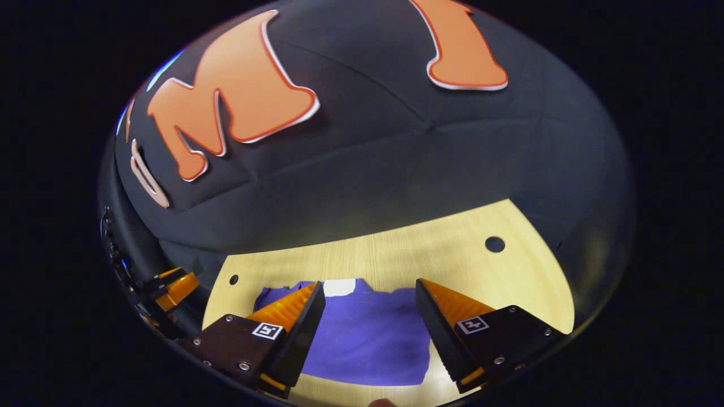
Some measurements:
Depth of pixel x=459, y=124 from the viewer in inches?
Looks like 9.4 inches.

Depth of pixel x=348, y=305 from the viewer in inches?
Looks like 13.9 inches.

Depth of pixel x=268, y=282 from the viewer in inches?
Looks like 18.5 inches.

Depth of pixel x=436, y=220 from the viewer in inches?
Looks like 19.7 inches.

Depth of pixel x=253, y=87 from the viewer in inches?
Looks like 6.3 inches.

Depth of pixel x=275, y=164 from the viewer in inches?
Looks like 11.2 inches.

